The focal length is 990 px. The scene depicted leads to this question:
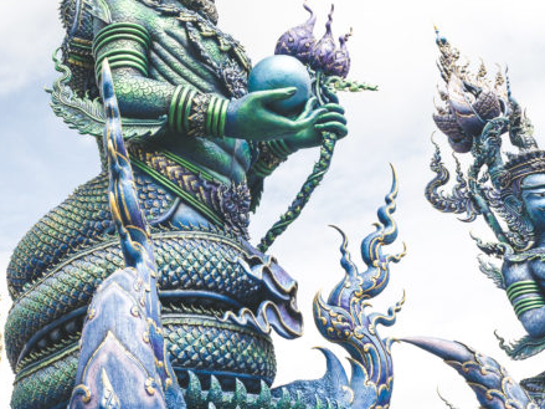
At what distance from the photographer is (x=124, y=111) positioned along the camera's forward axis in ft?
18.3

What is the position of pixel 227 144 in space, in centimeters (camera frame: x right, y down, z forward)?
(-27, -36, 604)

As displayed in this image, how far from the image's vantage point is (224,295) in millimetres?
5528

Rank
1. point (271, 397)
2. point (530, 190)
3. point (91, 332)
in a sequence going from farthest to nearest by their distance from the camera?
point (530, 190) → point (271, 397) → point (91, 332)

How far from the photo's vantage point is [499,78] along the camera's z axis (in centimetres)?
1161

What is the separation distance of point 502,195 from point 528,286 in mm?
1189

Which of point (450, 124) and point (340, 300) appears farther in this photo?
point (450, 124)

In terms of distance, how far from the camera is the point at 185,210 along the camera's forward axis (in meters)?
5.74

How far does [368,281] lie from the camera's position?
611cm

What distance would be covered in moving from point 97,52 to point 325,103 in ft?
4.69

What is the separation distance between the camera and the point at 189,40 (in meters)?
6.22

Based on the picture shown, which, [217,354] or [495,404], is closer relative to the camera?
[217,354]

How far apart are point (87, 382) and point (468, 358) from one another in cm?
320

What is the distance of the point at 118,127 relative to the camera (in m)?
4.65

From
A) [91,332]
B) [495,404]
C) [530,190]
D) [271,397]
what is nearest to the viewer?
[91,332]

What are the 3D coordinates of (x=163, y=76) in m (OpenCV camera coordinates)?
(-0.67, -0.79, 6.02)

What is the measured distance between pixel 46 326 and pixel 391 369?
200cm

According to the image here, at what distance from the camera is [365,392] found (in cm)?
578

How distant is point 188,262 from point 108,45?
4.80ft

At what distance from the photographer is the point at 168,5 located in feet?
20.8

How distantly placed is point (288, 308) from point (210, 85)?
1.50 metres

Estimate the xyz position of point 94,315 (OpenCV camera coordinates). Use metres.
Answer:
(-0.77, 0.48, 4.28)

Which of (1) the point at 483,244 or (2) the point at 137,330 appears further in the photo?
(1) the point at 483,244
